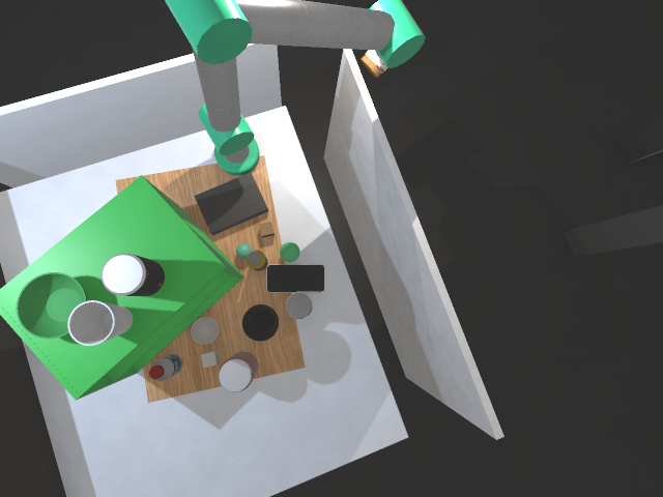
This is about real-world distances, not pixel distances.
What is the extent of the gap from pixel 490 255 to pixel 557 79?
944mm

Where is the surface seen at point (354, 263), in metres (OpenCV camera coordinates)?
(0.101, 0.065, 1.751)

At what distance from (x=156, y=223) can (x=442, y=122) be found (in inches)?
57.79

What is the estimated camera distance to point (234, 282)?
1093mm

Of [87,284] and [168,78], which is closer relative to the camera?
[87,284]

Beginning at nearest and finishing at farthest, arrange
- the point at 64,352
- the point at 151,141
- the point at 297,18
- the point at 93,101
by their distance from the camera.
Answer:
1. the point at 297,18
2. the point at 64,352
3. the point at 93,101
4. the point at 151,141

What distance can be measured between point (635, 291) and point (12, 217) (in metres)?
2.382

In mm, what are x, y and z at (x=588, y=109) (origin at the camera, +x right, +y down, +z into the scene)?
(1241, -672, 1946)

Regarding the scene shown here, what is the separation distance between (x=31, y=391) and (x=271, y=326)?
2.010ft

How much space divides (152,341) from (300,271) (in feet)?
1.327

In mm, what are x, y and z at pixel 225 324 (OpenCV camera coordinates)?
(-286, 205, 1087)

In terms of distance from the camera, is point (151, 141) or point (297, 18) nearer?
point (297, 18)

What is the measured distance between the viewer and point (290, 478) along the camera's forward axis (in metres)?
1.049

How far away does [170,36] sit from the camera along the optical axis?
1.818 metres

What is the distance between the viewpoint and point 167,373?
0.961 meters

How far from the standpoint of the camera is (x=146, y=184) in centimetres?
82.7

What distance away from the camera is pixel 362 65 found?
6.159 ft

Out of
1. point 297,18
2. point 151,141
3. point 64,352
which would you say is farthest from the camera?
point 151,141

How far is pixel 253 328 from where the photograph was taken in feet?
3.471

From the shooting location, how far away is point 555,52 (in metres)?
1.972

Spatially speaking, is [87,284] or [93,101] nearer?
[87,284]

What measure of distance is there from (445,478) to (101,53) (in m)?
2.349

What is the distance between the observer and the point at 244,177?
3.647 feet
